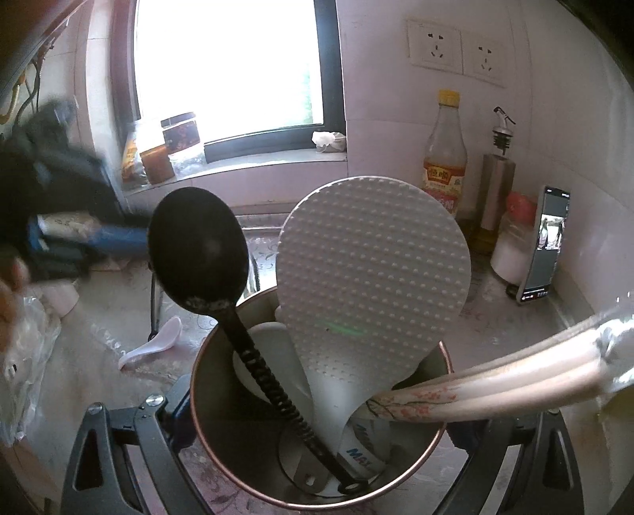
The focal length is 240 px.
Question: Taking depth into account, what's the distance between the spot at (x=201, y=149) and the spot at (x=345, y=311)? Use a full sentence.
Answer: In the real scene, the spot at (x=201, y=149) and the spot at (x=345, y=311) are separated by 50.4 centimetres, point to point.

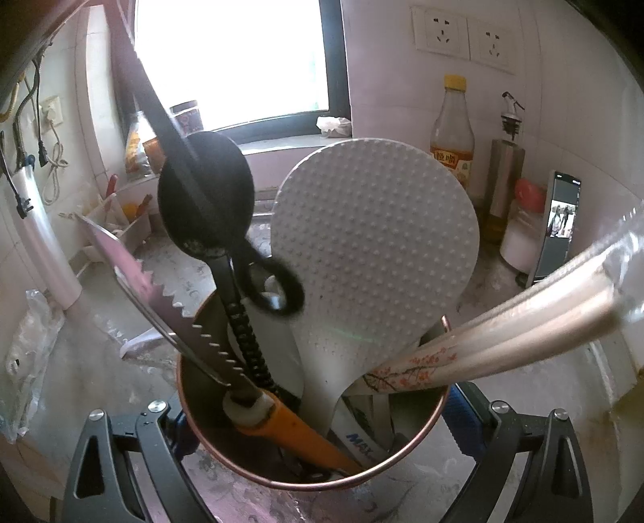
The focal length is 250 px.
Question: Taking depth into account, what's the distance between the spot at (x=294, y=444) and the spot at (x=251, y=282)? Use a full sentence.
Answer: In the real scene, the spot at (x=294, y=444) and the spot at (x=251, y=282) are separated by 6.9 centimetres, point to point.

